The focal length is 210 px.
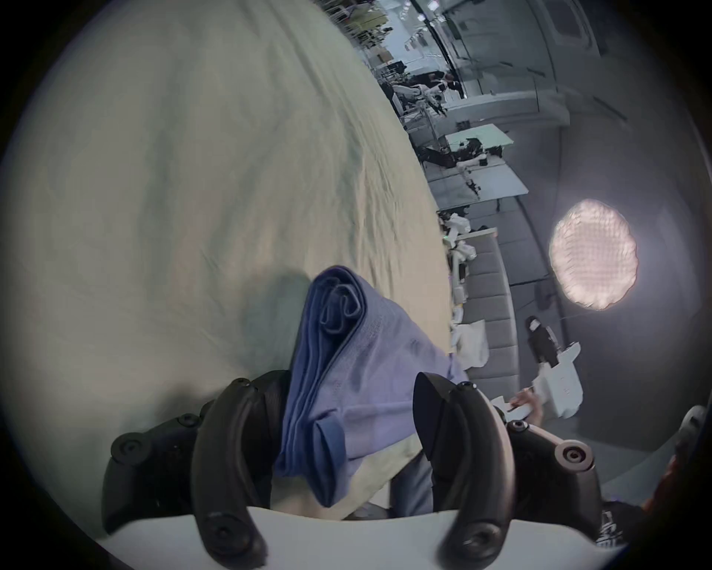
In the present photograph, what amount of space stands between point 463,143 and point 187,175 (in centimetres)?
331.7

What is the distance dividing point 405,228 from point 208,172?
1.083ft

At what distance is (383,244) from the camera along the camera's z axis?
243mm

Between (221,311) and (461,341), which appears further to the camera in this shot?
(461,341)

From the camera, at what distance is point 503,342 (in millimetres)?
975

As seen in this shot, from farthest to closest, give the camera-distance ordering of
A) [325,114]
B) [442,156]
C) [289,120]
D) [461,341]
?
[442,156] → [461,341] → [325,114] → [289,120]

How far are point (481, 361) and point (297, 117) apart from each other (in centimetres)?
120.9

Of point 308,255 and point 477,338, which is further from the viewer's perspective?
point 477,338

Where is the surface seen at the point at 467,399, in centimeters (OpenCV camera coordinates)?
(4.3, 4.5, 6.7)

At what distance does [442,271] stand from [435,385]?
74.0cm

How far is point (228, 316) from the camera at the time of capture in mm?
80

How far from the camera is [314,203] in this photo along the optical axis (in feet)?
0.458

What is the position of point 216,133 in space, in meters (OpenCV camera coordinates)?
(-0.072, -0.078, 0.073)

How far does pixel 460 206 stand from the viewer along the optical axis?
2.658 m

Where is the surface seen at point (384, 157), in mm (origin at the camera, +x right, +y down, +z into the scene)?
(51, -229, 330)

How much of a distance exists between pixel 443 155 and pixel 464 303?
86.00 inches

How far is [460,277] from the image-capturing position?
1099 mm

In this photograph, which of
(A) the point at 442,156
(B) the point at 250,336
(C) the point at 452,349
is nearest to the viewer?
(B) the point at 250,336

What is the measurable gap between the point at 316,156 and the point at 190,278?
0.136 metres

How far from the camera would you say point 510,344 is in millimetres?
948

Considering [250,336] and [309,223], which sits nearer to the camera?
[250,336]

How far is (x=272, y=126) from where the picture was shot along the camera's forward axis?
10.9cm

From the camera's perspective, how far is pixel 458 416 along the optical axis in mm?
62
